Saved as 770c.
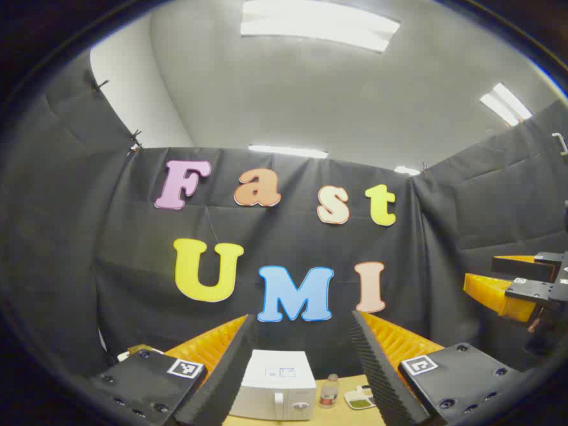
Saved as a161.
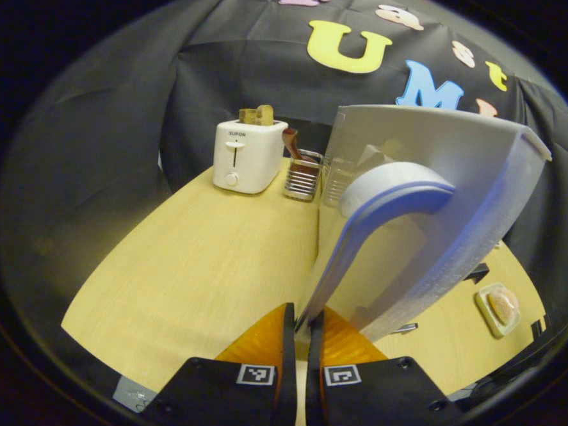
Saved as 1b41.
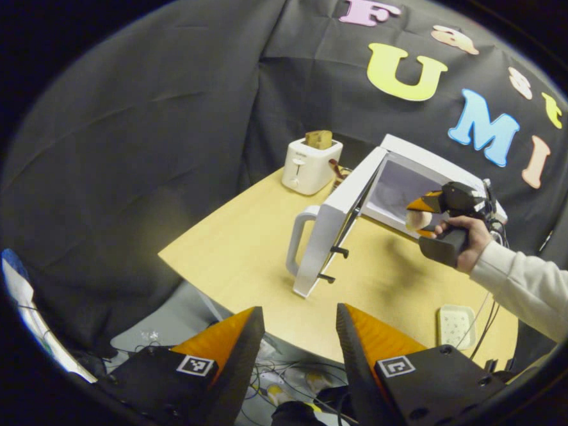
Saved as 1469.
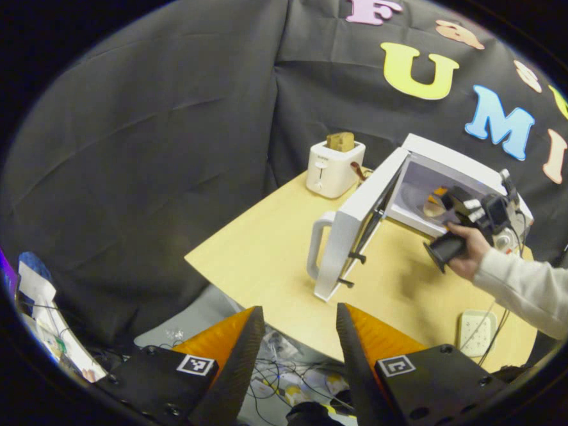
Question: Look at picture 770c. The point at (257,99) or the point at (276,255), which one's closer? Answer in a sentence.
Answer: From the camera's viewpoint, the closer of the point at (276,255) and the point at (257,99) is the point at (276,255).

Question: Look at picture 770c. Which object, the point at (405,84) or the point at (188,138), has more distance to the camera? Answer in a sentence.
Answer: Between the point at (405,84) and the point at (188,138), the more distant from the lens is the point at (188,138).

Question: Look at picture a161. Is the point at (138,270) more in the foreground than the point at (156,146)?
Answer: Yes.

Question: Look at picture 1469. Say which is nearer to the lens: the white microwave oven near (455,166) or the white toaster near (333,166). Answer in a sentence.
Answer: Of the white microwave oven near (455,166) and the white toaster near (333,166), the lower depth value goes to the white microwave oven.

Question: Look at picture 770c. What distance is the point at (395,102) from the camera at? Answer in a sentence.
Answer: The range from the camera to the point at (395,102) is 6.4 feet.

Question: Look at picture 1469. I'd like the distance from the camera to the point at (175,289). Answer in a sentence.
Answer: The camera sees the point at (175,289) at a depth of 3.0 feet.

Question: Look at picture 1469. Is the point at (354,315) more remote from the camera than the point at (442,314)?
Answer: No.

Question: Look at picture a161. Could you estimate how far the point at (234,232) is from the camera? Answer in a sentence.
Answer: The distance from the camera to the point at (234,232) comes out to 1.1 feet.

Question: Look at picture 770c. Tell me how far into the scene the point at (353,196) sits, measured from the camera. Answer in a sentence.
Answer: Measured from the camera, the point at (353,196) is 3.9 feet away.

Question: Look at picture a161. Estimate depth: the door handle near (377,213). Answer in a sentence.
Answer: From the lens, the door handle near (377,213) is about 0.2 feet away.

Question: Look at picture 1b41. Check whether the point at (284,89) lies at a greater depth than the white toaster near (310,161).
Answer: Yes.

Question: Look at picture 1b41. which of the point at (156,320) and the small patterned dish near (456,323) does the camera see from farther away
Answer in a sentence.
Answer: Between the small patterned dish near (456,323) and the point at (156,320), the one that lies farther from the camera is the point at (156,320).

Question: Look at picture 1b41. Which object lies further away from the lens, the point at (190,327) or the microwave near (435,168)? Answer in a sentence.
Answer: Of the pair the point at (190,327) and the microwave near (435,168), the one farther out is the point at (190,327).

